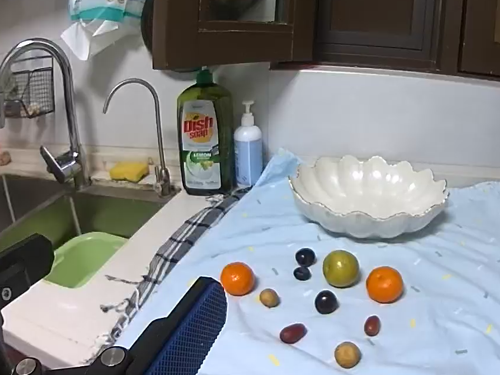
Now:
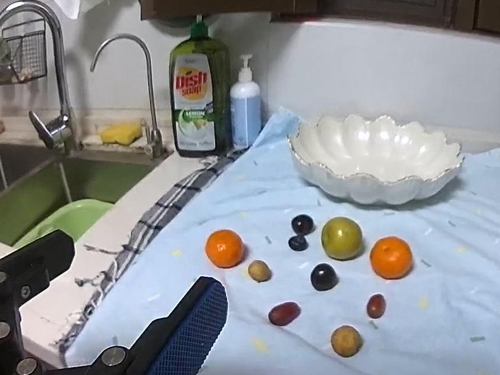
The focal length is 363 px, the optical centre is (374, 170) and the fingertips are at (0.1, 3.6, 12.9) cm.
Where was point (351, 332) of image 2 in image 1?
[351, 347]
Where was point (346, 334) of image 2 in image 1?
[347, 349]
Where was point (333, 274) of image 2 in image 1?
[334, 300]
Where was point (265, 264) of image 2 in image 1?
[274, 291]
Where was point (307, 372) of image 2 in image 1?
out of view
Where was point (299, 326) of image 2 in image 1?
[306, 343]
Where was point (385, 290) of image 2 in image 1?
[380, 312]
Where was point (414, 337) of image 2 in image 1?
[406, 350]
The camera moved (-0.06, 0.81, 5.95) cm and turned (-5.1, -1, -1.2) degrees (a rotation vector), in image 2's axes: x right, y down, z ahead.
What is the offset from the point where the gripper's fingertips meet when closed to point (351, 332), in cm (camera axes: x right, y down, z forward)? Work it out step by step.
Same point in image 1: (351, 347)
Lens distortion: too large to triangulate
Depth ≈ 28.9 cm
Right of the camera ≈ -2.0 cm
Down from the camera ≈ 13.9 cm
From the fingertips = (right, down, depth) − fingertips = (-2.0, 13.9, 28.9) − (0.1, 3.6, 12.9) = (-2.1, 10.3, 16.0) cm
If I closed now, would that point be between the fingertips? no
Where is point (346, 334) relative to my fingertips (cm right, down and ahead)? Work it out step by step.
Same point in image 1: (347, 349)
Lens distortion: too large to triangulate
Depth ≈ 28.6 cm
Right of the camera ≈ -2.4 cm
Down from the camera ≈ 13.9 cm
From the fingertips = (right, down, depth) − fingertips = (-2.4, 13.9, 28.6) − (0.1, 3.6, 12.9) = (-2.5, 10.3, 15.7) cm
If I closed now, would that point be between the fingertips? no
